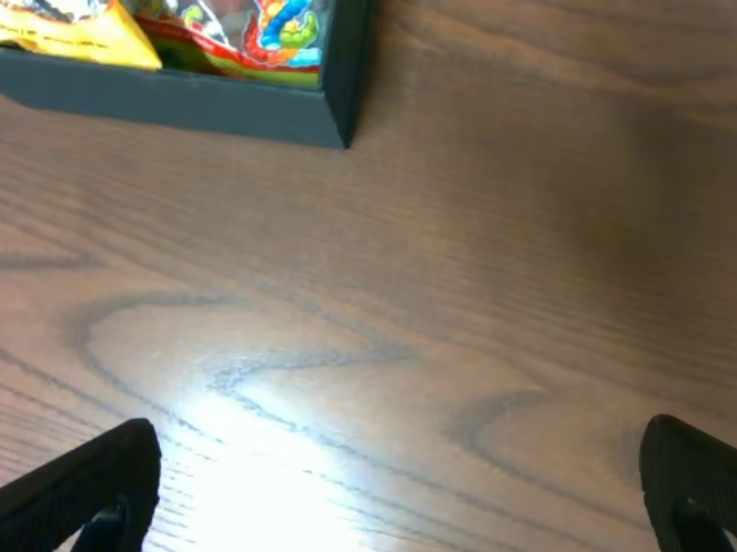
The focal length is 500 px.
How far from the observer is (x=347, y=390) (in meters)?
0.287

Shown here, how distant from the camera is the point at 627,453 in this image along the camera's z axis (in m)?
0.271

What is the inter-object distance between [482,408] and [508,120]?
0.556 ft

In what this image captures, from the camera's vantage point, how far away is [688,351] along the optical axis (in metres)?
0.272

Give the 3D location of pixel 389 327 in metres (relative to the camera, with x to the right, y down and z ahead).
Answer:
(0.012, 0.030, 0.288)

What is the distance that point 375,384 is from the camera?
286 mm

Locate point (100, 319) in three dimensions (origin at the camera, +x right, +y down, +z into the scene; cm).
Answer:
(-15.9, 2.6, 30.3)

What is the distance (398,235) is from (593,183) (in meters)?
0.118

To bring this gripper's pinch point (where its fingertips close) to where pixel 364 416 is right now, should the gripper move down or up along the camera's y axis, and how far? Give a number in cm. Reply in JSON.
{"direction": "down", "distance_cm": 4.6}

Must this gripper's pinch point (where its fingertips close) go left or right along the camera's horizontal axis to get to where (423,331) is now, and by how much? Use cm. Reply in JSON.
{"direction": "right", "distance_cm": 2.7}

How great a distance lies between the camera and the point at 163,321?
29.9cm

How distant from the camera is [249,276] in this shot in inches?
11.70

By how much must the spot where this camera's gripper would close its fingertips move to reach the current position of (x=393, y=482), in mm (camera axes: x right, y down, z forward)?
(10, 82, 186)

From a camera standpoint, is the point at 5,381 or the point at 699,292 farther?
the point at 5,381

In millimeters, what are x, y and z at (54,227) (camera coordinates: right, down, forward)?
(-190, -29, 309)

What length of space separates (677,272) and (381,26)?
0.229 m

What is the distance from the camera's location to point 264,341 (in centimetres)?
29.3

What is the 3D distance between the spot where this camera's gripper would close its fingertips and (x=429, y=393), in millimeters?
193

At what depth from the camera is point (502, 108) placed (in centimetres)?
29.2

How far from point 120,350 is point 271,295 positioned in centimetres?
9.5

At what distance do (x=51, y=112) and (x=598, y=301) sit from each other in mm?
349

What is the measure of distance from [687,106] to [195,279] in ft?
1.013

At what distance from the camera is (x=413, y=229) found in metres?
0.291

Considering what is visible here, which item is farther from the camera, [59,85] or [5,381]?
[5,381]
